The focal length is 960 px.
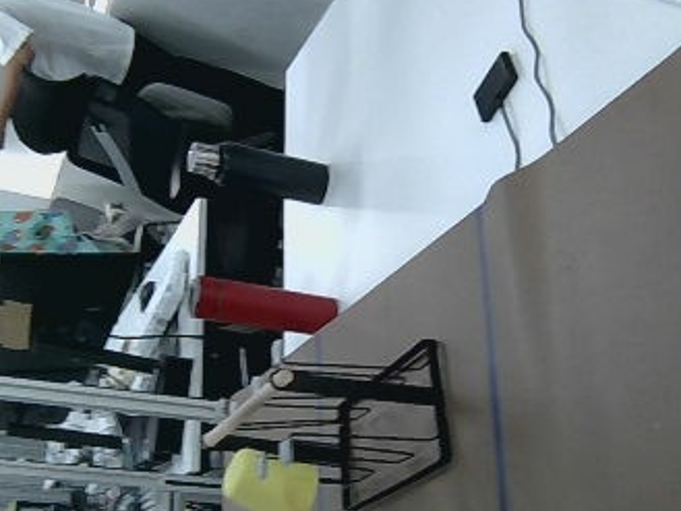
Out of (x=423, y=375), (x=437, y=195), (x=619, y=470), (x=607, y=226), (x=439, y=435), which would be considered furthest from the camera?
(x=437, y=195)

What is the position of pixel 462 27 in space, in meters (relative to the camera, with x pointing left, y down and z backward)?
(-0.162, -0.302, -1.300)

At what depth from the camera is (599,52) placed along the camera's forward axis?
3.364ft

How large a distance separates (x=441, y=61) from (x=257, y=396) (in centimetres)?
55.7

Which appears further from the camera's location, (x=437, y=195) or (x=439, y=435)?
(x=437, y=195)

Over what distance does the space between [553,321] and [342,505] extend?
0.532m

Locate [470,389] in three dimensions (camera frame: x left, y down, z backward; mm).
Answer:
(-137, 141, -996)

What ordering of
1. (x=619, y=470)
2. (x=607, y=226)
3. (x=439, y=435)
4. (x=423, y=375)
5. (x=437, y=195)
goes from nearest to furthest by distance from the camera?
1. (x=619, y=470)
2. (x=607, y=226)
3. (x=439, y=435)
4. (x=423, y=375)
5. (x=437, y=195)

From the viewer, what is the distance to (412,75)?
4.673ft

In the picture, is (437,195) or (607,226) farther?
(437,195)

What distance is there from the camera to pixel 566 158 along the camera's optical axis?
0.884 meters

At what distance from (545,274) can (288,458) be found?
0.384 metres

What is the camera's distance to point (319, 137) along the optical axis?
5.817 feet

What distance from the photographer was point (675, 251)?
722mm

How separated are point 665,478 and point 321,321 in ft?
2.723

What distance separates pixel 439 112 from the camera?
1325mm

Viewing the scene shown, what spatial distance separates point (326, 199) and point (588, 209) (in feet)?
2.953

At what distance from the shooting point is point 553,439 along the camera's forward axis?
0.839m

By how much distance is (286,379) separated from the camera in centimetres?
101.5

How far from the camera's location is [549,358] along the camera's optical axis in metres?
0.864

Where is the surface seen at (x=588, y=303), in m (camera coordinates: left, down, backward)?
(-0.212, 0.041, -0.818)

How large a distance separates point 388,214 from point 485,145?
10.67 inches
